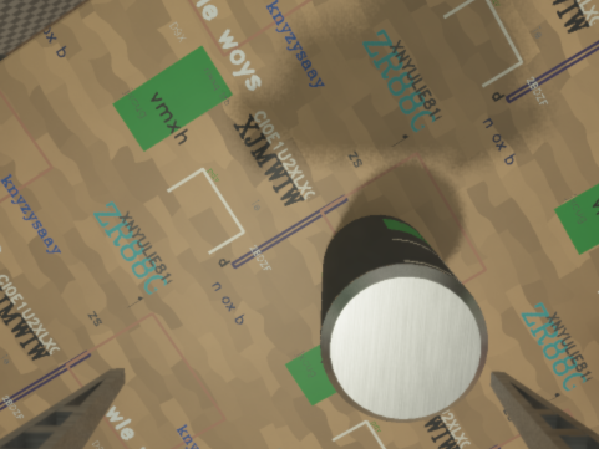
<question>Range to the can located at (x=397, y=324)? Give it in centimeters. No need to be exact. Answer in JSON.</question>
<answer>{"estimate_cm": 21}</answer>
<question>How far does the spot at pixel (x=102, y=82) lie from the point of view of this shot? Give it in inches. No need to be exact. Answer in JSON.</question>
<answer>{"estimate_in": 12}</answer>
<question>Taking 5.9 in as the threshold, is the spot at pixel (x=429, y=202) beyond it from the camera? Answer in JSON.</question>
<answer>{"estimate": true}</answer>
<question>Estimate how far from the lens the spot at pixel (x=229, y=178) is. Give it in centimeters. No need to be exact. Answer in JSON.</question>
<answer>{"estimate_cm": 32}</answer>
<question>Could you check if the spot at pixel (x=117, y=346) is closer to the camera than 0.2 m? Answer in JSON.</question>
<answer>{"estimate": false}</answer>
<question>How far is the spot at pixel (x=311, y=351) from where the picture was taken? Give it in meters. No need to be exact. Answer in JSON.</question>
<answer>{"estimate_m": 0.34}</answer>
